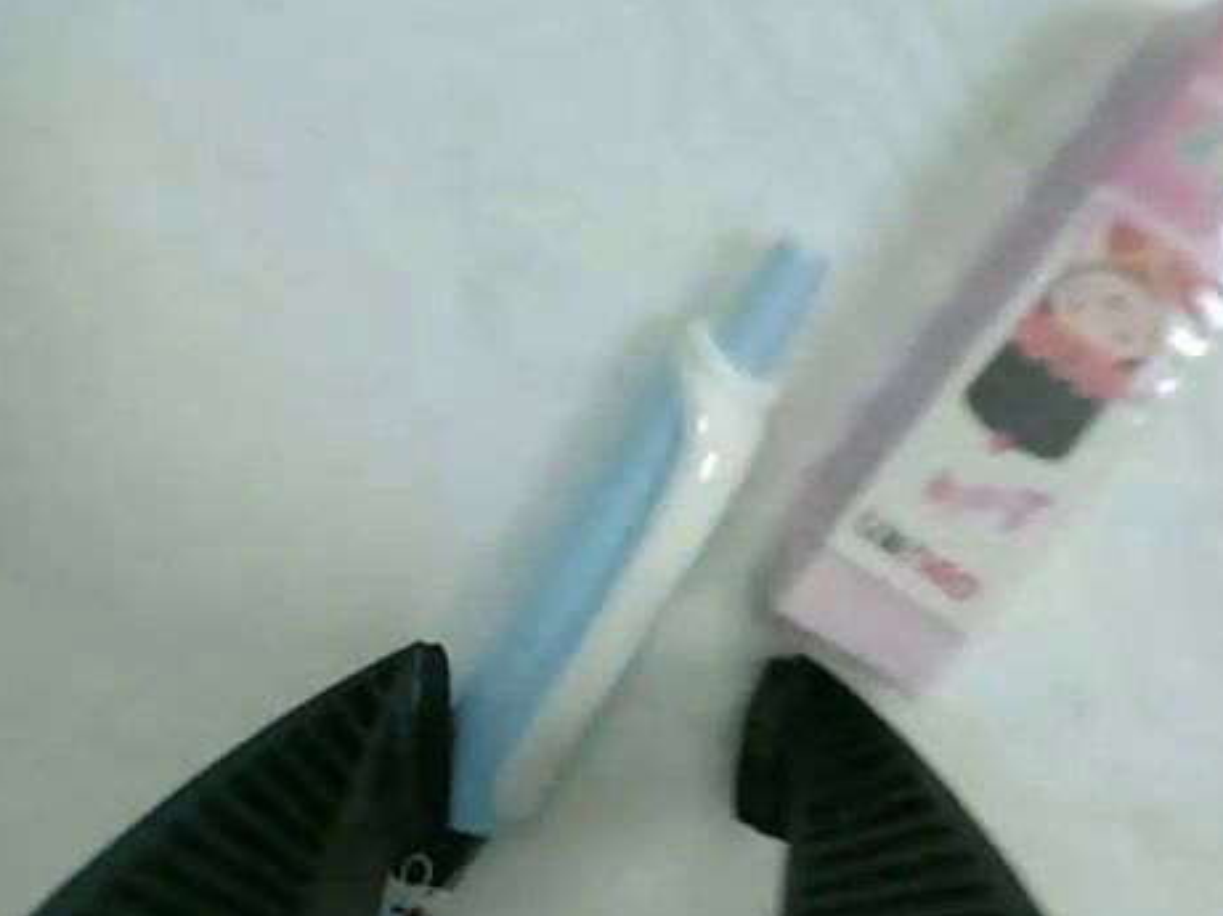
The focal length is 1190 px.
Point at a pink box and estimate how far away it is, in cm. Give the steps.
Position in the image: (1067, 341)
Endpoints: (980, 262), (1163, 399)
Size in the image = sqrt((1163 - 980)^2 + (399 - 262)^2) = 229 px
Actual size ≈ 2.0 cm
Depth = focal length * actual size / size in the image = 1190 * 2.0 / 229 = 10.4 cm
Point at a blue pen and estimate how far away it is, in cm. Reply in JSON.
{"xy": [616, 540], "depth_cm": 12.4}
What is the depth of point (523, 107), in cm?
11.5
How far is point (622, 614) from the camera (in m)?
0.13
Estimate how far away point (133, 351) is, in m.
0.13
